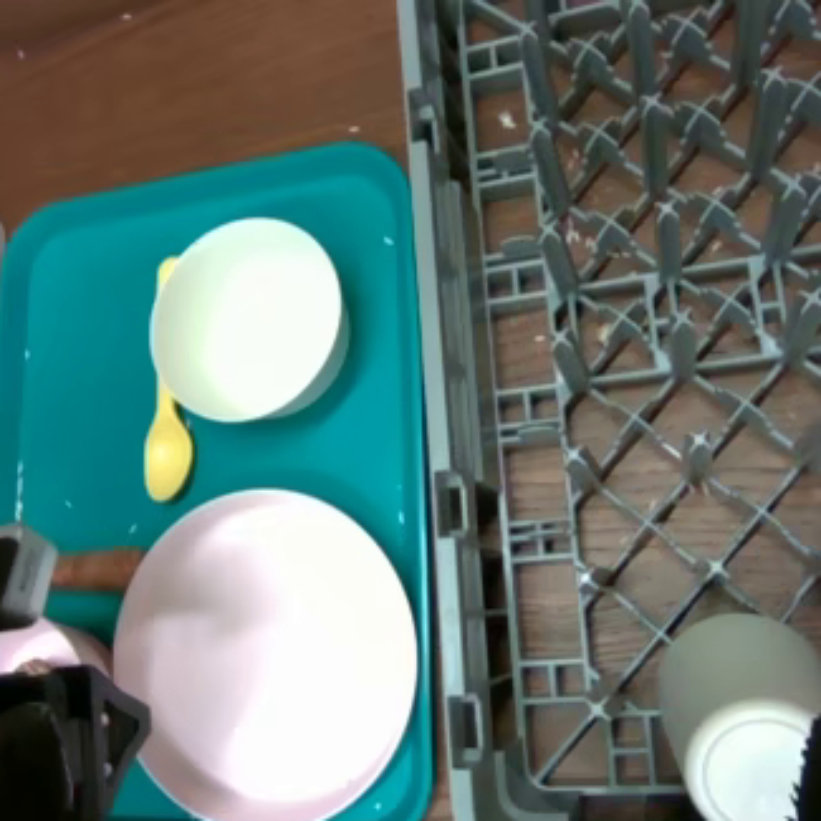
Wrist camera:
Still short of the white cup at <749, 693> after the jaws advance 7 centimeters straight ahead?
yes
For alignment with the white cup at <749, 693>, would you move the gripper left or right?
Should be right.
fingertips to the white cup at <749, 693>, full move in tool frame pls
It's 11.8 centimeters right, 13.7 centimeters down and 16.8 centimeters forward.
